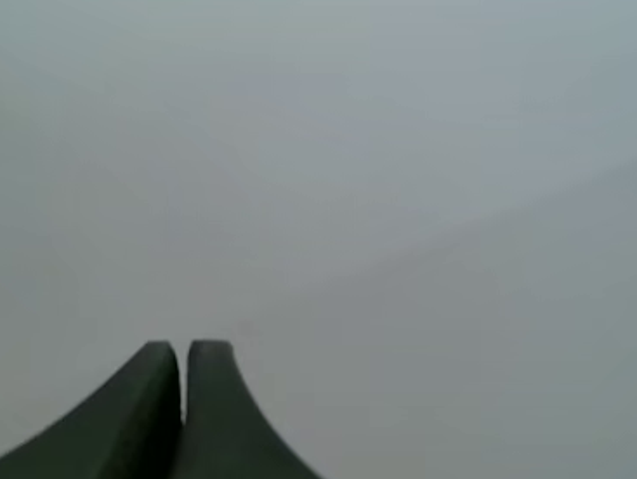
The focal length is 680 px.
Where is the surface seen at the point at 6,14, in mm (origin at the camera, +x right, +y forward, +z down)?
(-137, 276, -98)

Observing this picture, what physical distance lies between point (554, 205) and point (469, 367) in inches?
3.56

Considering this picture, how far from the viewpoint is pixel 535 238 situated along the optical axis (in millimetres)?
336

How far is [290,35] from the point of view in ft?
0.964

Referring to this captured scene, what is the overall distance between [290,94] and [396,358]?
14.1 centimetres

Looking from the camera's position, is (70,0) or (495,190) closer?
(70,0)

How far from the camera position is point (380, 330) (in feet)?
1.111

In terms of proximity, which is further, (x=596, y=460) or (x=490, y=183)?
(x=596, y=460)

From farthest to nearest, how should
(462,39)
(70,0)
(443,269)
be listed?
(443,269), (462,39), (70,0)

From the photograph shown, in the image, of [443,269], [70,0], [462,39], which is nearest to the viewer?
[70,0]

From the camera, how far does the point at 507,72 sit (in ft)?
1.020

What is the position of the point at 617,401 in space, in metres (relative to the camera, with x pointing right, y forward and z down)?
(0.153, 0.367, 0.083)

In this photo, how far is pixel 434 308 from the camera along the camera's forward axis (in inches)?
13.34

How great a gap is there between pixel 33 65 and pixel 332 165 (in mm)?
142

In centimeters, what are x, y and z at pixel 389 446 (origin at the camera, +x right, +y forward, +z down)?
(3.6, 36.0, 10.6)

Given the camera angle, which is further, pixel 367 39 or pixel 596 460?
pixel 596 460

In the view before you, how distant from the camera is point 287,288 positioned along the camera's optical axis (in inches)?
12.88

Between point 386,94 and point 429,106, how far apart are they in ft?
0.069

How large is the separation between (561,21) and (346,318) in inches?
6.71

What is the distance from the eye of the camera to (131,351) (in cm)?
32.7

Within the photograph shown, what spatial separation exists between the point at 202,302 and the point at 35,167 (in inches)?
3.96

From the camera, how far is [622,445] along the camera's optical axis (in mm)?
375

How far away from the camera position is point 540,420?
36.5cm
